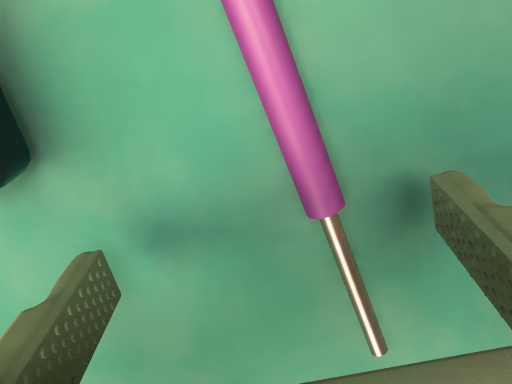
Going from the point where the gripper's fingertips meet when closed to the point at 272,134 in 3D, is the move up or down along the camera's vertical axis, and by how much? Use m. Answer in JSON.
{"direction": "up", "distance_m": 0.036}

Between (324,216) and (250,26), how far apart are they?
0.233 ft

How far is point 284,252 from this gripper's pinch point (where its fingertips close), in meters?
0.030

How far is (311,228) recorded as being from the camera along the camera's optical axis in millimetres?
174

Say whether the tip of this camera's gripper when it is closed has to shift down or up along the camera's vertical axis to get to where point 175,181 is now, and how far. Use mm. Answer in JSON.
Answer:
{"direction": "up", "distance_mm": 20}

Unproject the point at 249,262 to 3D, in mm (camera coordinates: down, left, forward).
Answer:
(29, 3, 181)

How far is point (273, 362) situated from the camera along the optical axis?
7.96 inches

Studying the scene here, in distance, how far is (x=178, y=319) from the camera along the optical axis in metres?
0.194

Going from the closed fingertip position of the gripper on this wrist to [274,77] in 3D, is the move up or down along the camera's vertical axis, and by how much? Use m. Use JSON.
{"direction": "up", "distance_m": 0.053}

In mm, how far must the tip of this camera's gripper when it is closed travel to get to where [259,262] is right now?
32

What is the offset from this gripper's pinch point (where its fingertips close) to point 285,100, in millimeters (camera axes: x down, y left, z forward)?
(-46, -6, -4)

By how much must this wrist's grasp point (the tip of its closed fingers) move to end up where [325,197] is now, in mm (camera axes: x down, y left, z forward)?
(-14, -22, 10)

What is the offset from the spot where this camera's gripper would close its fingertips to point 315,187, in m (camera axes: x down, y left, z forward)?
(-0.017, -0.018, 0.008)

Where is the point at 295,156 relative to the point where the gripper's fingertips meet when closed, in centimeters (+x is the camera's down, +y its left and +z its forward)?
(-2.8, -1.0, 0.4)

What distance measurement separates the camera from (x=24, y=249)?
18.1 cm

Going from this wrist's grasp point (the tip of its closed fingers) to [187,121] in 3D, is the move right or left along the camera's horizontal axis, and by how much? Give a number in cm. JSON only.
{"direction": "left", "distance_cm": 2.7}

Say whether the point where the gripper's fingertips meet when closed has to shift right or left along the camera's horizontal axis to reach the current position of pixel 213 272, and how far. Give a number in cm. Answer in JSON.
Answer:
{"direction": "left", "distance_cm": 2.1}

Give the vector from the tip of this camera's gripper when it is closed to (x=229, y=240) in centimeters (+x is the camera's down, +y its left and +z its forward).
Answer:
(0.3, 1.4, 2.6)
